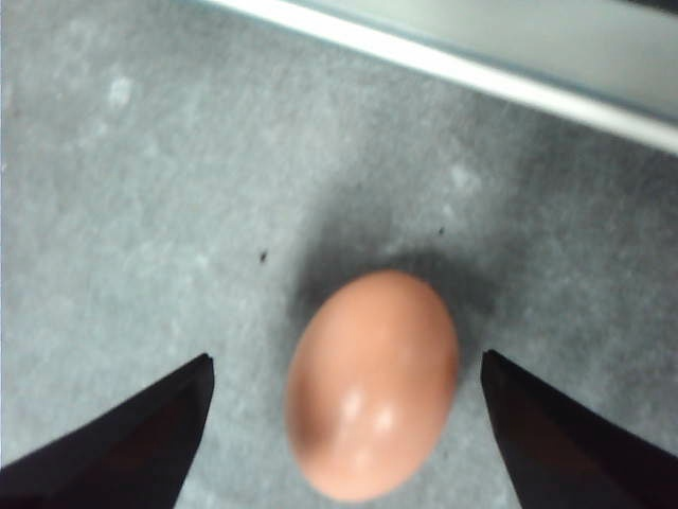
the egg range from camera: 11.0 cm
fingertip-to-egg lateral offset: 0.5 cm right
